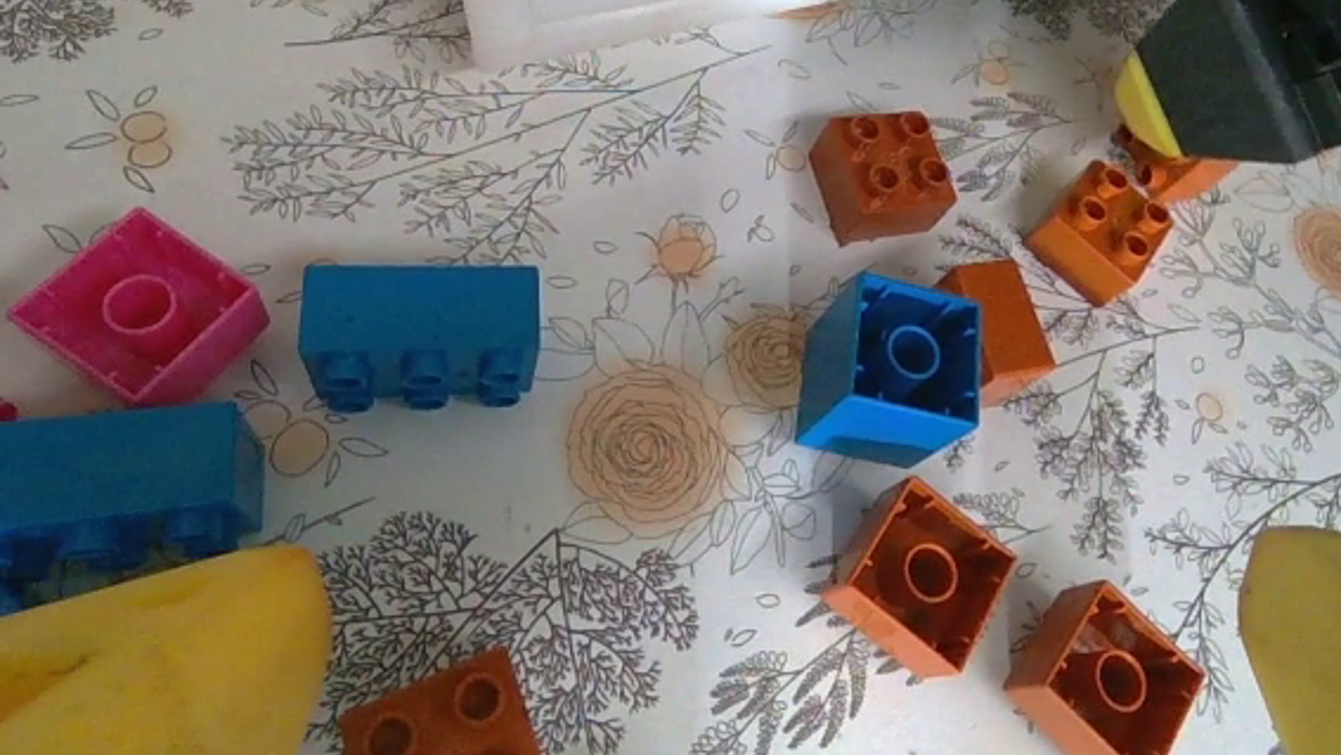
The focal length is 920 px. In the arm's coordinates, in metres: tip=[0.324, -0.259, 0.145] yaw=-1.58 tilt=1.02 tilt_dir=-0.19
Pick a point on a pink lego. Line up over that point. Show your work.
Pink lego: pixel (145, 311)
Where the gripper would land: (611, 698)
Gap right in the image ~ -0.105 m
Gap up in the image ~ 0.068 m
Image right, in the arm's axes = (cos(yaw), sin(yaw)) = (cos(-1.58), sin(-1.58)) = (-0.009, -1.000)
Image up, in the arm's axes = (-sin(yaw), cos(yaw)) = (1.000, -0.009)
Move = gap right * image right + gap up * image up = -0.105 * (-0.009, -1.000) + 0.068 * (1.000, -0.009) = (0.069, 0.104) m
New position = tip + move = (0.324, -0.259) + (0.069, 0.104) = (0.393, -0.155) m
Distance to move = sqrt(0.069**2 + 0.104**2) = 0.125 m
Already lined up (within 0.02 m)? 0.125 >= 0.02, so no
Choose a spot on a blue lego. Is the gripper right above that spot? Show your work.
Blue lego: pixel (417, 334)
Where the gripper would land: (611, 698)
Gap right in the image ~ -0.050 m
Gap up in the image ~ 0.065 m
Image right, in the arm's axes = (cos(yaw), sin(yaw)) = (cos(-1.58), sin(-1.58)) = (-0.009, -1.000)
Image up, in the arm's axes = (-sin(yaw), cos(yaw)) = (1.000, -0.009)
Move = gap right * image right + gap up * image up = -0.050 * (-0.009, -1.000) + 0.065 * (1.000, -0.009) = (0.065, 0.049) m
New position = tip + move = (0.324, -0.259) + (0.065, 0.049) = (0.389, -0.210) m
Distance to move = sqrt(0.065**2 + 0.049**2) = 0.081 m
Lined up (within 0.02 m)? 0.081 >= 0.02, so no
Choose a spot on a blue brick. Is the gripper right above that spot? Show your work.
Blue brick: pixel (895, 346)
Where the gripper would land: (611, 698)
Gap right in the image ~ 0.056 m
Gap up in the image ~ 0.074 m
Image right, in the arm's axes = (cos(yaw), sin(yaw)) = (cos(-1.58), sin(-1.58)) = (-0.009, -1.000)
Image up, in the arm's axes = (-sin(yaw), cos(yaw)) = (1.000, -0.009)
Move = gap right * image right + gap up * image up = 0.056 * (-0.009, -1.000) + 0.074 * (1.000, -0.009) = (0.073, -0.057) m
New position = tip + move = (0.324, -0.259) + (0.073, -0.057) = (0.397, -0.316) m
Distance to move = sqrt(0.073**2 + (-0.057)**2) = 0.093 m
Lined up (within 0.02 m)? 0.093 >= 0.02, so no
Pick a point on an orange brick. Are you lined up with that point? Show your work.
Orange brick: pixel (923, 576)
Where the gripper would land: (611, 698)
Gap right in the image ~ 0.069 m
Gap up in the image ~ 0.026 m
Image right, in the arm's axes = (cos(yaw), sin(yaw)) = (cos(-1.58), sin(-1.58)) = (-0.009, -1.000)
Image up, in the arm's axes = (-sin(yaw), cos(yaw)) = (1.000, -0.009)
Move = gap right * image right + gap up * image up = 0.069 * (-0.009, -1.000) + 0.026 * (1.000, -0.009) = (0.025, -0.069) m
New position = tip + move = (0.324, -0.259) + (0.025, -0.069) = (0.349, -0.328) m
Distance to move = sqrt(0.025**2 + (-0.069)**2) = 0.073 m
Lined up (within 0.02 m)? 0.073 >= 0.02, so no
